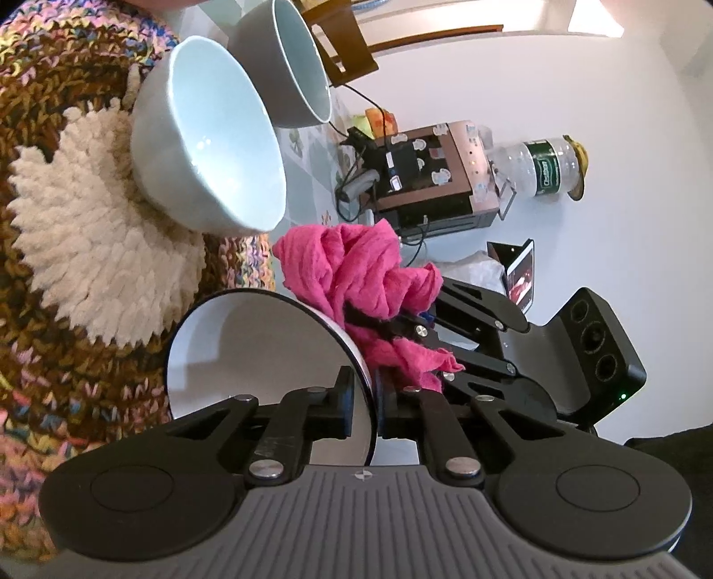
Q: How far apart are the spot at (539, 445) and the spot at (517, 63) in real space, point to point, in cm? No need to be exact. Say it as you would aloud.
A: one hundred forty-two centimetres
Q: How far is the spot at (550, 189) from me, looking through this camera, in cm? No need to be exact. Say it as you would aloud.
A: eighty-five centimetres
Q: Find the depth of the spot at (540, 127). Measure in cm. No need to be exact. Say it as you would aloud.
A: ninety-five centimetres
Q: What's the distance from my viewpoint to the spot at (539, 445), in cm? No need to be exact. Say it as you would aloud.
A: six centimetres
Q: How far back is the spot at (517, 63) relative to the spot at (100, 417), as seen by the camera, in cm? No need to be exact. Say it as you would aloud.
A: eighty-eight centimetres
